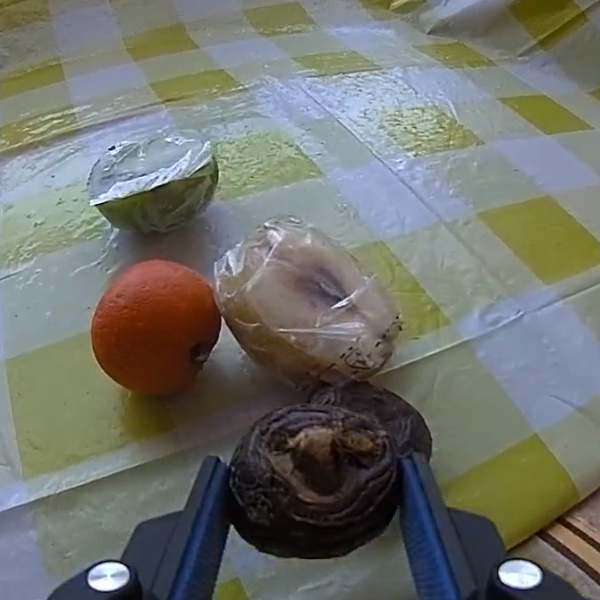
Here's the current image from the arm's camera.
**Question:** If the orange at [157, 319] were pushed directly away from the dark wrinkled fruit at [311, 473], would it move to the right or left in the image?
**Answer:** left

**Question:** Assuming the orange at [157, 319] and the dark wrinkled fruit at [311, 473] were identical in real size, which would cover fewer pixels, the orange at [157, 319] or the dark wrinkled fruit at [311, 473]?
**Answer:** the orange

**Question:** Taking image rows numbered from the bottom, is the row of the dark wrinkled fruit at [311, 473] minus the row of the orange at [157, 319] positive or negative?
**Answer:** negative

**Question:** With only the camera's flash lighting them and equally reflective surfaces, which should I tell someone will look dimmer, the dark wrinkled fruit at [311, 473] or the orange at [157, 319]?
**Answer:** the orange

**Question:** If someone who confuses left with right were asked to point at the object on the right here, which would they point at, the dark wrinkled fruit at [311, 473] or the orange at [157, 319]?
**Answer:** the orange

